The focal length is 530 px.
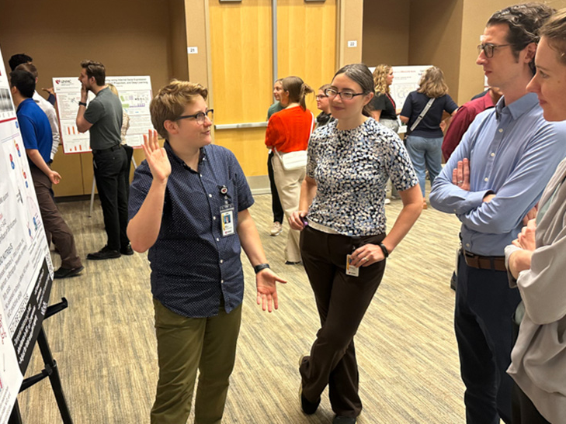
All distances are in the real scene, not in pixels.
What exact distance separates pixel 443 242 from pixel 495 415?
11.5 ft

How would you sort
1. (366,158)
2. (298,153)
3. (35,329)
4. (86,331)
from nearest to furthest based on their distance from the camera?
(35,329)
(366,158)
(86,331)
(298,153)

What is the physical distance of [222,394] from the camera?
7.07 ft

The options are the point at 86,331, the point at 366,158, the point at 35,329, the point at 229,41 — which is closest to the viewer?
the point at 35,329

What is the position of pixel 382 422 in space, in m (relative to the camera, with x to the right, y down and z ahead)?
(0.47, 0.98, 2.48)

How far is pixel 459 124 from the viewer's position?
3.89 meters

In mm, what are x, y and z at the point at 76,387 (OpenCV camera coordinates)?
(-1098, 934, 2852)

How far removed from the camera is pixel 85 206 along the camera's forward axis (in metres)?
7.45

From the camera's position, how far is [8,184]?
1.64 meters

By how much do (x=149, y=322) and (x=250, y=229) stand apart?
1.84 metres

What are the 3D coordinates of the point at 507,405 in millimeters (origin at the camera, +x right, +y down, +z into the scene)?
(755, 653, 1781)

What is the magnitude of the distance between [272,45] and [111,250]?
3.69 metres

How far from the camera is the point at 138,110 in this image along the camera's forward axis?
684 cm

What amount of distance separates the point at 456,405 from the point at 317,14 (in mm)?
6003

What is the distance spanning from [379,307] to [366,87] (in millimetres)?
2034

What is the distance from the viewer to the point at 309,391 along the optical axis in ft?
8.06

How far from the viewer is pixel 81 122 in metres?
4.80

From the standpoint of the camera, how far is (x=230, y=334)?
206 cm

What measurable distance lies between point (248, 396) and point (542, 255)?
198 centimetres

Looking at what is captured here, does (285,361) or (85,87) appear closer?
(285,361)

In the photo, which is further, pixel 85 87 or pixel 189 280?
pixel 85 87

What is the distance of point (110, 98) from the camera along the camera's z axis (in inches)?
191

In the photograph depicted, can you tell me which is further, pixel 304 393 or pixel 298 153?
pixel 298 153
